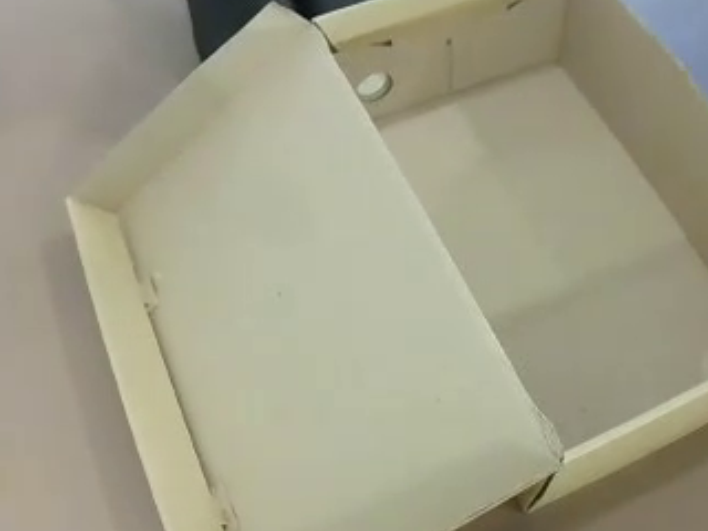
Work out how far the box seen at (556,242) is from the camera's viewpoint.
Roughly 56 cm from the viewpoint.
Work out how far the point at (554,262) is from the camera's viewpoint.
Roughly 56 cm from the viewpoint.
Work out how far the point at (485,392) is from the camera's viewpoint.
Roughly 39 cm from the viewpoint.
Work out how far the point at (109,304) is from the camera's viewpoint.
Roughly 52 cm from the viewpoint.
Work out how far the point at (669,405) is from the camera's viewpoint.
Roughly 37 cm from the viewpoint.
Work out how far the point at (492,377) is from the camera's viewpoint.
Roughly 39 cm from the viewpoint.
